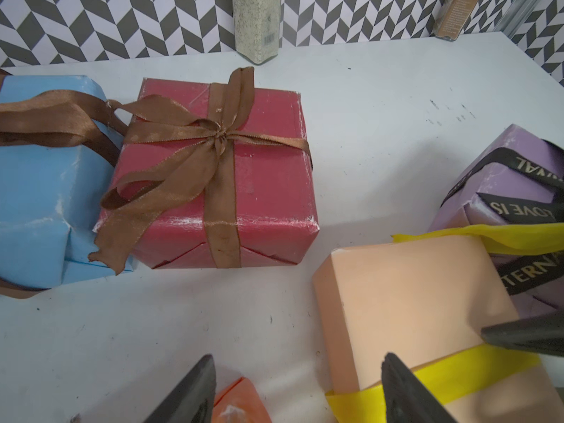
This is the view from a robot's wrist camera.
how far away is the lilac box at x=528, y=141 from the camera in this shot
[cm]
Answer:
23.0 centimeters
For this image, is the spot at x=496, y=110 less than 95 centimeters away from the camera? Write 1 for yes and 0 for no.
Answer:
1
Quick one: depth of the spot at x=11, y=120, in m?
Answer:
0.157 meters
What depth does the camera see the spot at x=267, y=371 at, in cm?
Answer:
17.8 centimeters
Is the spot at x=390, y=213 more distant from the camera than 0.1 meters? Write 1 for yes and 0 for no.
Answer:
1
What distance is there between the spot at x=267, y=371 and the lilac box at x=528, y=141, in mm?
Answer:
311 millimeters
